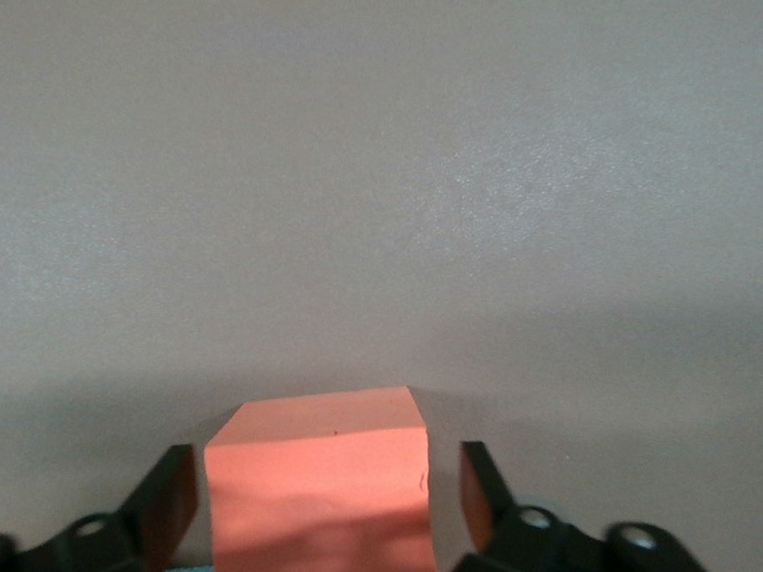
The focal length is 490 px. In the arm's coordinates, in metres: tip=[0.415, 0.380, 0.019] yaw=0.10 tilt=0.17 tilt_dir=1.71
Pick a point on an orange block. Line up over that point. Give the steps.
Orange block: pixel (318, 490)
Spot straight below the gripper: (330, 452)
Error right in the picture ≈ -0.001 m
Error up in the picture ≈ 0.001 m
Picture right, in the arm's axes = (cos(yaw), sin(yaw)) = (cos(0.10), sin(0.10)) = (0.995, 0.100)
Picture up, in the arm's axes = (-sin(yaw), cos(yaw)) = (-0.100, 0.995)
Move = error right × picture right + error up × picture up = -0.001 × (0.995, 0.100) + 0.001 × (-0.100, 0.995) = (-0.001, 0.001) m
New position = tip + move = (0.415, 0.380) + (-0.001, 0.001) = (0.414, 0.381) m
Distance to move = √((-0.001)² + 0.001²) = 0.001 m
Lined up already (within 0.02 m)? 0.001 < 0.02, so yes
